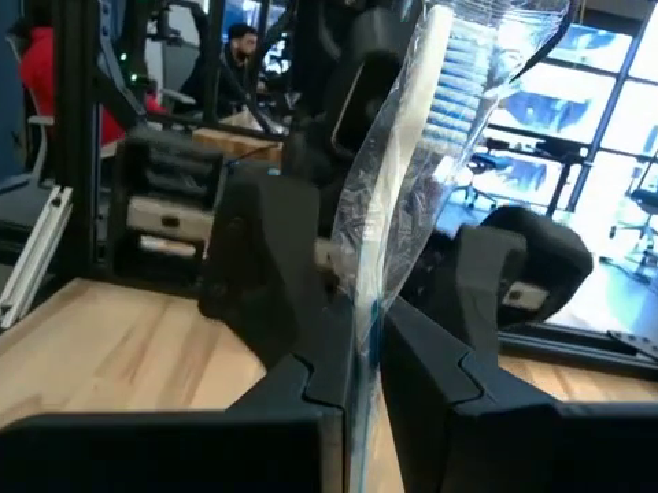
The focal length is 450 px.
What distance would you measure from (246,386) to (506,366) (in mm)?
300

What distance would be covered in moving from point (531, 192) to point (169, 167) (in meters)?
4.303

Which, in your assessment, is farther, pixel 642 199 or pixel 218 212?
pixel 642 199

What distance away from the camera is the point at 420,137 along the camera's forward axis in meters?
0.113

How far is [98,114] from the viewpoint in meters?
0.454

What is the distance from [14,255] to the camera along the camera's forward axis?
50.5cm

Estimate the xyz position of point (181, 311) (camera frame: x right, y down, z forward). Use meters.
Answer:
(-0.161, 0.071, 0.491)

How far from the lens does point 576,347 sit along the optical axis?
55.6cm

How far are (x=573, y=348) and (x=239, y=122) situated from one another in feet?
4.510

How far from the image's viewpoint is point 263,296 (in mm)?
143

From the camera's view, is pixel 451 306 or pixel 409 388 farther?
pixel 451 306

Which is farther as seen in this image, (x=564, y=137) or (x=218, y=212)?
(x=564, y=137)

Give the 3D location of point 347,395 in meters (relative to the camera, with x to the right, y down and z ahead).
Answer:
(0.003, 0.021, 0.063)

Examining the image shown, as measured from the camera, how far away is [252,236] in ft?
0.476

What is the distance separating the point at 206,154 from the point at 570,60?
14.789 feet

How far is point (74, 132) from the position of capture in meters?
0.451

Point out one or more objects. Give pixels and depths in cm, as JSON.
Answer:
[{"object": "wrapped toothbrush", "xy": [409, 193], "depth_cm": 11.0}]

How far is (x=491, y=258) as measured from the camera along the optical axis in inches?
6.20
